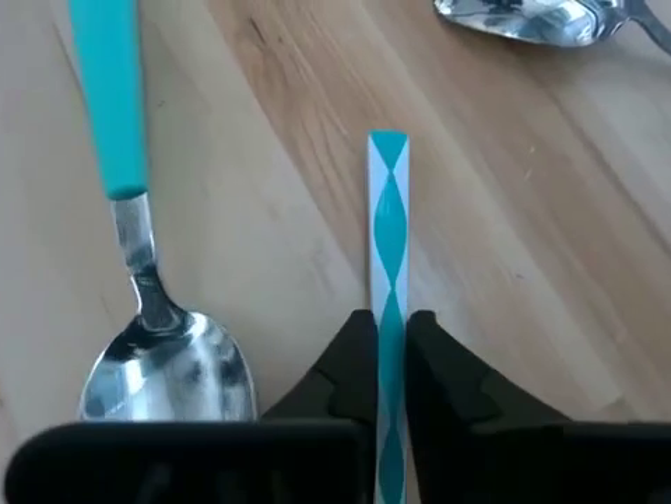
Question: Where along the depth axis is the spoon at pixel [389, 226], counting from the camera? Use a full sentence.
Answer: From where the picture was taken, the spoon at pixel [389, 226] is about 0.111 m away.

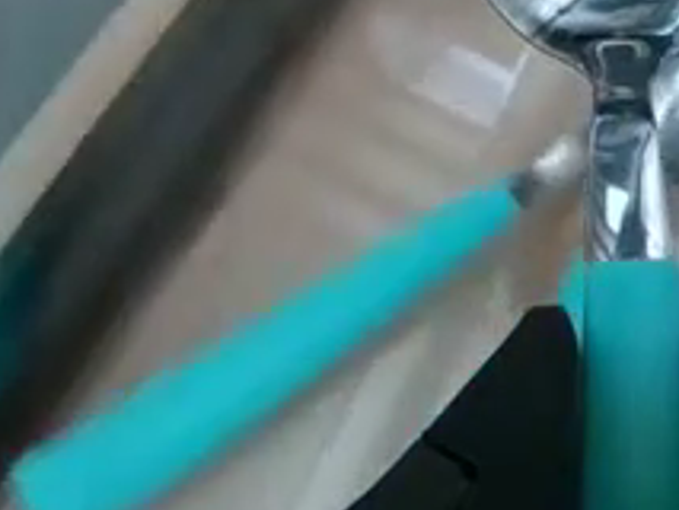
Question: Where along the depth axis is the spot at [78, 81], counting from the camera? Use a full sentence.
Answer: From where the picture was taken, the spot at [78, 81] is about 0.240 m away.

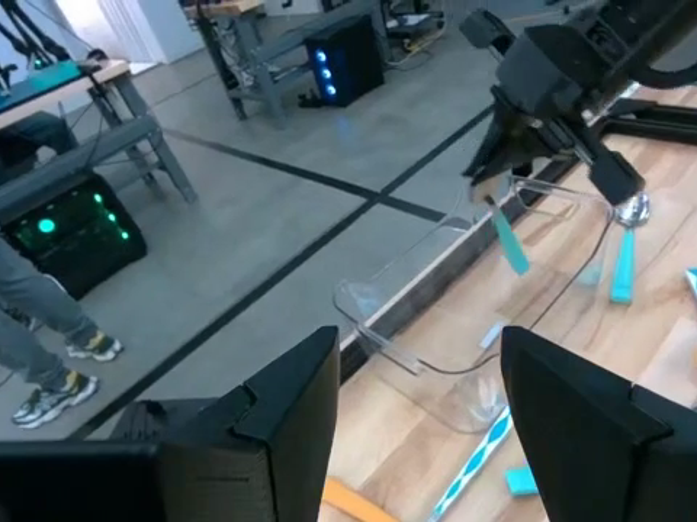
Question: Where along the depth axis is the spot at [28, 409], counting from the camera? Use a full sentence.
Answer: From where the picture was taken, the spot at [28, 409] is about 1.884 m away.

